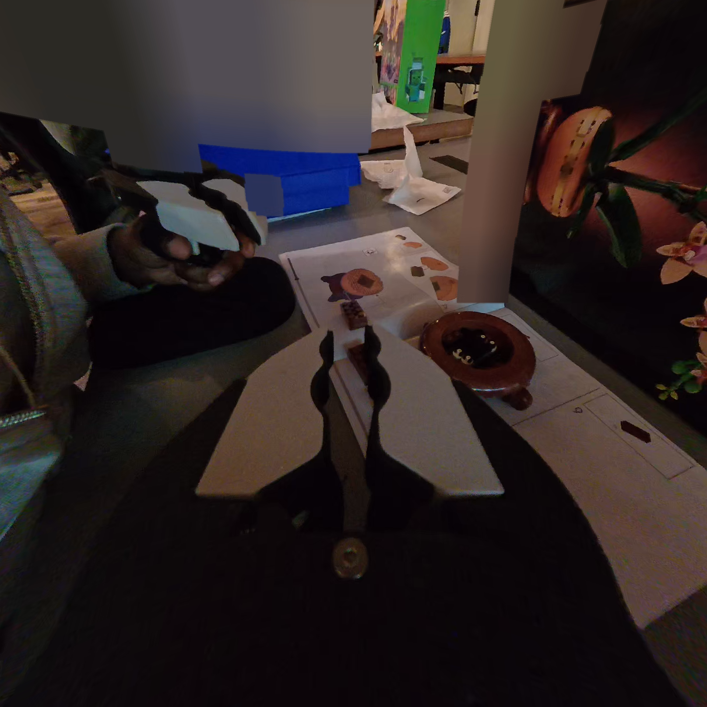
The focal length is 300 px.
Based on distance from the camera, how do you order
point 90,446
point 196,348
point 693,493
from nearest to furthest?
point 693,493 → point 90,446 → point 196,348

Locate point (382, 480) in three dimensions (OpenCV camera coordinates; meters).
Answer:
(0.007, 0.031, 0.072)

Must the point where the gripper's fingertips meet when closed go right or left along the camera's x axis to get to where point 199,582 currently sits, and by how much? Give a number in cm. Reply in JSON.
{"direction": "left", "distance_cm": 2.3}

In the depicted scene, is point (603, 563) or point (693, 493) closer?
point (603, 563)

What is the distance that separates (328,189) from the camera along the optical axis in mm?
426

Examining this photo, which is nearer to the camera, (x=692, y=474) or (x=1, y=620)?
(x=1, y=620)

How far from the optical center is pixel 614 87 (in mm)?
170

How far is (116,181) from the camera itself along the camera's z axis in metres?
0.190

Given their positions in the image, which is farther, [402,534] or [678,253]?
[678,253]

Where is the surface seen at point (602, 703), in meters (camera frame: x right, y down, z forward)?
(0.031, 0.043, 0.036)

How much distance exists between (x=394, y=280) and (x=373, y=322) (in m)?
0.079

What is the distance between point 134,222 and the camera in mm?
247

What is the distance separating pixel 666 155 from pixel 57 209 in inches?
151.49

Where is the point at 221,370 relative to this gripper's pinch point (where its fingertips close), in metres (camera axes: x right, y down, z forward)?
(-0.106, 0.024, 0.097)

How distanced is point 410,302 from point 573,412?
0.487 feet

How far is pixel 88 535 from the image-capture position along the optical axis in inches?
6.35

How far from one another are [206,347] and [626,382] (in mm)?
326

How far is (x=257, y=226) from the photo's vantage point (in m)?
0.184

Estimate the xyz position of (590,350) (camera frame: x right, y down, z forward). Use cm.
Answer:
(18.5, -0.3, 23.2)

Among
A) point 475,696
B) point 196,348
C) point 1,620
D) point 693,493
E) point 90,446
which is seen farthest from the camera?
point 196,348

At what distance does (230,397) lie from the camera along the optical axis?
0.287 ft

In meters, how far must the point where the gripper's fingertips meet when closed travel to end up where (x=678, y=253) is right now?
0.189

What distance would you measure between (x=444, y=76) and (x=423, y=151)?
2265 mm

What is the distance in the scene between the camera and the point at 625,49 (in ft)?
0.528

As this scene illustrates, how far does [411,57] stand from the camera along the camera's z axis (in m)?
0.701

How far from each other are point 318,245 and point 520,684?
39.4 cm

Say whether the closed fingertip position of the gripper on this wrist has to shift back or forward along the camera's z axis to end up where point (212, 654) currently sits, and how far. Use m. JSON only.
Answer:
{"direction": "back", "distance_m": 0.103}
